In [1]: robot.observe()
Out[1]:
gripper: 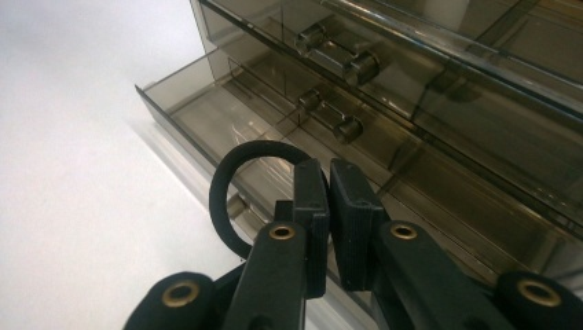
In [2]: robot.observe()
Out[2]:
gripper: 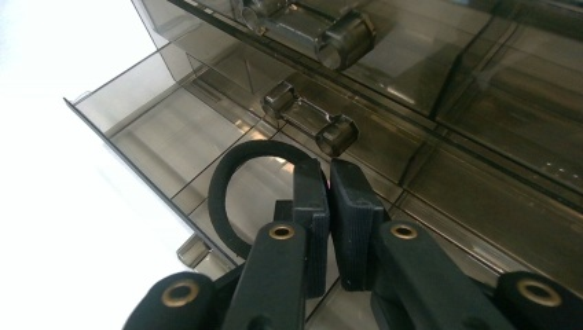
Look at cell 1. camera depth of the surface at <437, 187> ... 0.131m
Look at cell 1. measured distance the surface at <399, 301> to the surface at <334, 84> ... 0.095m
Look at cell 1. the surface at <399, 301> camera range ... 0.064m
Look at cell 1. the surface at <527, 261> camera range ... 0.121m
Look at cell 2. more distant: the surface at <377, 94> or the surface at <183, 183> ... The surface at <183, 183>
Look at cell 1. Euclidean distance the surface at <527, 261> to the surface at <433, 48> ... 0.096m
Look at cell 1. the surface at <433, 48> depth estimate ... 0.092m
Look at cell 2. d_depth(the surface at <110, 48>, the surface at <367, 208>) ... 0.143m
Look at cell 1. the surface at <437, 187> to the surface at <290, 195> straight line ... 0.077m
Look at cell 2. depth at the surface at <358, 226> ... 0.074m
